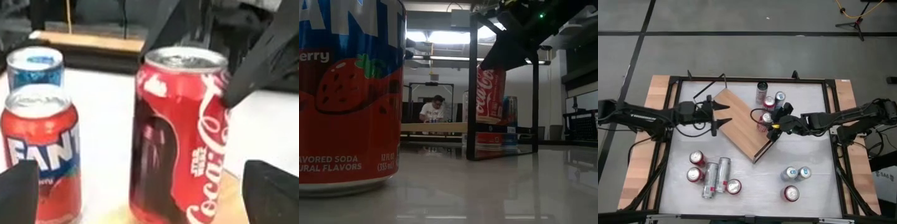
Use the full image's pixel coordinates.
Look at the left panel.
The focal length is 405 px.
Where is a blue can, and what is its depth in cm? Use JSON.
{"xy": [32, 68], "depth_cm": 36.1}
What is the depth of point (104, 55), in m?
0.713
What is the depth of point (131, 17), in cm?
343.0
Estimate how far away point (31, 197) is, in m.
0.096
